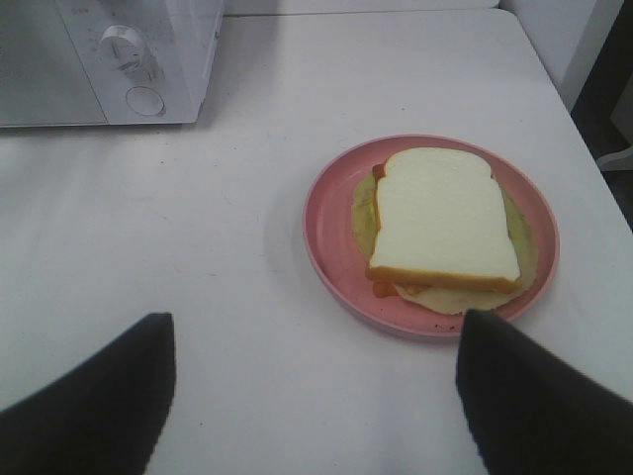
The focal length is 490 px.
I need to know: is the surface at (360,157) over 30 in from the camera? no
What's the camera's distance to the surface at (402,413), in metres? 0.339 m
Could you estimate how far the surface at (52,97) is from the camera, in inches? 19.4 in
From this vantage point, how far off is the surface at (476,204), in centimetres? 39.1 cm
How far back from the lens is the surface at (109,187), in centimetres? 48.6 cm
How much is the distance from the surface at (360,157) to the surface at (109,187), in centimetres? 24.6 cm
